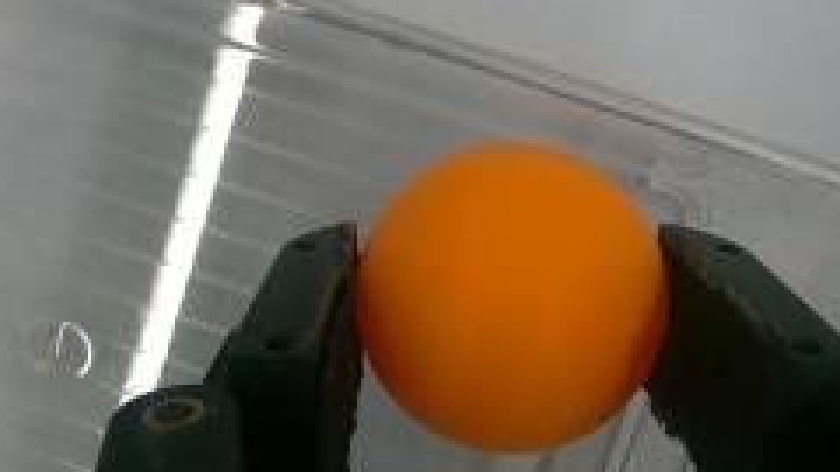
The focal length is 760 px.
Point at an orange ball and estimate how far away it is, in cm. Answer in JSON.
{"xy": [509, 263], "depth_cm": 8.1}
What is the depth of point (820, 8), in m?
0.150
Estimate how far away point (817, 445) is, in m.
0.070
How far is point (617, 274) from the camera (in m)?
0.083
